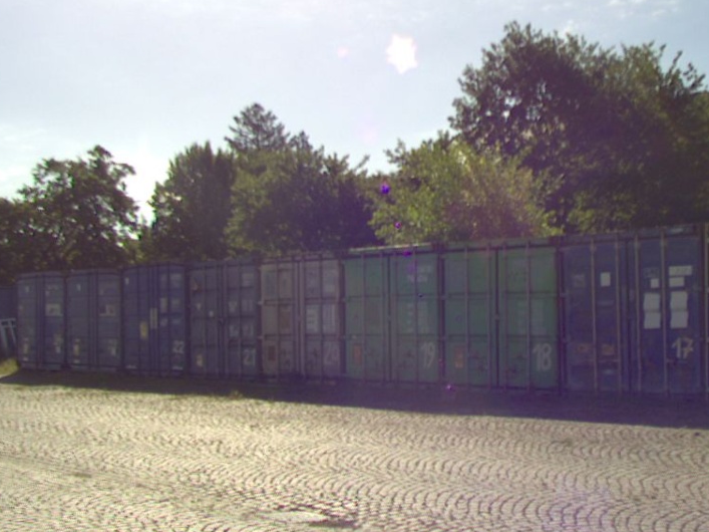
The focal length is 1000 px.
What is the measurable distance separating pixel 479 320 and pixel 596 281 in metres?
2.32

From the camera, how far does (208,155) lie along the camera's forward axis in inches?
2596

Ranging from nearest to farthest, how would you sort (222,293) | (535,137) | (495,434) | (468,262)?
(495,434) → (468,262) → (222,293) → (535,137)

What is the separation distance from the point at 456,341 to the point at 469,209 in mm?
8889

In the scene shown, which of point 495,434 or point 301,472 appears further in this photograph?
point 495,434

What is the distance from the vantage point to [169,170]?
64.7m

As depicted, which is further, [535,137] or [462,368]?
[535,137]

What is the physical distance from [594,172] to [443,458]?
91.4 ft

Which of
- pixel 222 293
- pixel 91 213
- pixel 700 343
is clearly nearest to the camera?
pixel 700 343

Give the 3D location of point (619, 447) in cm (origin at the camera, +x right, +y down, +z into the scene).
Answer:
(283, 188, 1045)

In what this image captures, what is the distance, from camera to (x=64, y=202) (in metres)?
70.4

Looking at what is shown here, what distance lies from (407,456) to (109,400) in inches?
364

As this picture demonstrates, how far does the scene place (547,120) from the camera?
130 ft

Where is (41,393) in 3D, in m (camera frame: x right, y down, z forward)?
(-6.22, 2.51, 20.37)

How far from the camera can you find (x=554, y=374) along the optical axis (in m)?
15.8

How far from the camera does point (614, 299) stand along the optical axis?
1513 centimetres

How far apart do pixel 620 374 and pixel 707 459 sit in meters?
5.55

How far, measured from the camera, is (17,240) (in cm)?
7105

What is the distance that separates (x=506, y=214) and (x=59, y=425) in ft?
44.1

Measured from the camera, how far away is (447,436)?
11939 mm

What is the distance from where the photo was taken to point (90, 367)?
25.2 meters

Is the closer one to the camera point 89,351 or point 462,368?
point 462,368

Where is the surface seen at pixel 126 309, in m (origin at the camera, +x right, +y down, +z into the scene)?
(-5.37, 1.03, 24.20)
